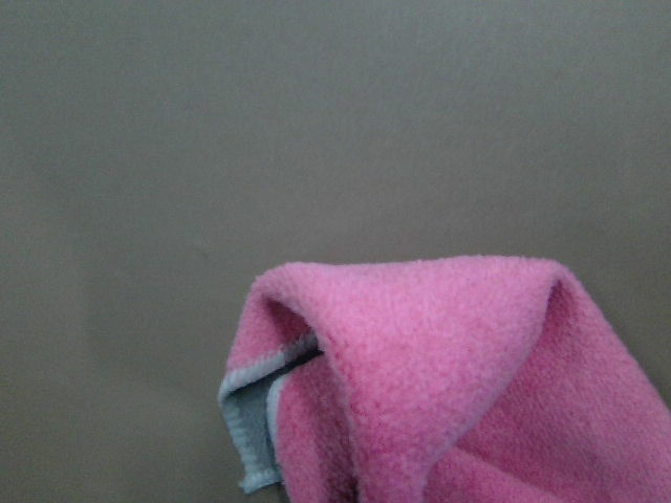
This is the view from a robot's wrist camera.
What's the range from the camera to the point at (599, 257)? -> The camera is 16.8 cm from the point at (599, 257).
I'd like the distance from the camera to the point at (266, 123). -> Maybe 16.7 cm.
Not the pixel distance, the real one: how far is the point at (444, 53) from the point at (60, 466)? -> Around 20.7 cm.
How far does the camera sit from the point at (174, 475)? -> Somewhere near 18.4 cm.
